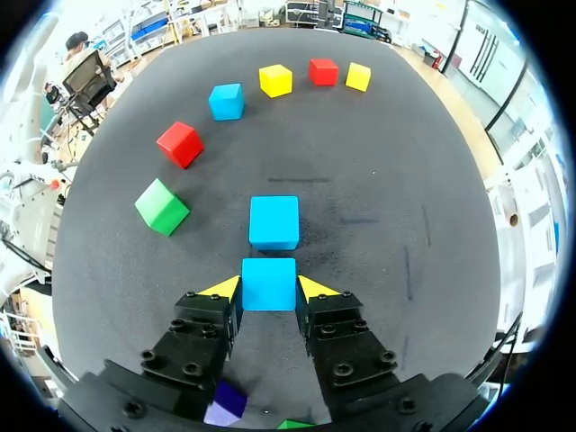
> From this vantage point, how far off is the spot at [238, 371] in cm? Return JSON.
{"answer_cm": 10.3}
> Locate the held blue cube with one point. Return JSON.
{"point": [268, 283]}
